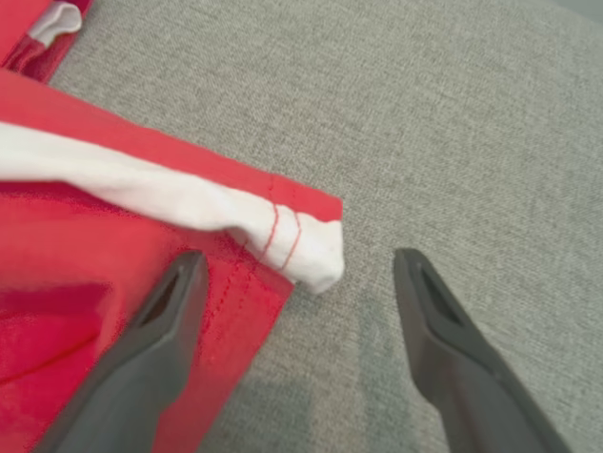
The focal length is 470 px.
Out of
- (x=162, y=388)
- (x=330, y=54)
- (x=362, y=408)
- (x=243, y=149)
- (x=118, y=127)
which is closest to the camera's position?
(x=162, y=388)

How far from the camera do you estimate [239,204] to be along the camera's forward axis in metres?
0.095

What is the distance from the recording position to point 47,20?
135 millimetres

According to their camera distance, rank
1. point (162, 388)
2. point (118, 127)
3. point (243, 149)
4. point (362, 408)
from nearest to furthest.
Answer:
1. point (162, 388)
2. point (118, 127)
3. point (362, 408)
4. point (243, 149)

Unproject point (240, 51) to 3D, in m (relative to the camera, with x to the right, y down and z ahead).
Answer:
(-0.021, -0.060, 0.162)

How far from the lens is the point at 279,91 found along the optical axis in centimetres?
15.8

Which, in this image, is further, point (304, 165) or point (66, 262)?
point (304, 165)

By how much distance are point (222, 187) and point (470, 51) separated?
0.137 m

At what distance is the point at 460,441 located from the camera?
0.074m

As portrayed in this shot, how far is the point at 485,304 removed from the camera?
144 mm

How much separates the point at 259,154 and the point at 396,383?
7.8 cm

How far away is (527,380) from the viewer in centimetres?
13.7

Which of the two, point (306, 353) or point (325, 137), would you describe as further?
point (325, 137)

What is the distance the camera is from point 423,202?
15.3 cm

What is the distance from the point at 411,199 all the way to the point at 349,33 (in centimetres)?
7.1

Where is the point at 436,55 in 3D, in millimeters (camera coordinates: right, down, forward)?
(52, -66, 183)

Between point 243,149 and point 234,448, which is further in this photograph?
point 243,149

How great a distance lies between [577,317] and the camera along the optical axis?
0.149 meters

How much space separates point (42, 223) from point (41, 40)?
0.253ft

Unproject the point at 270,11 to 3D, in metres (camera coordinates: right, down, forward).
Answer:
(-0.011, -0.079, 0.173)

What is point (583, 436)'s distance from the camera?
0.444 feet

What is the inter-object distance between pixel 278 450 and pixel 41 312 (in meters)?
0.066

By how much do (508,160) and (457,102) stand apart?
2.8 cm
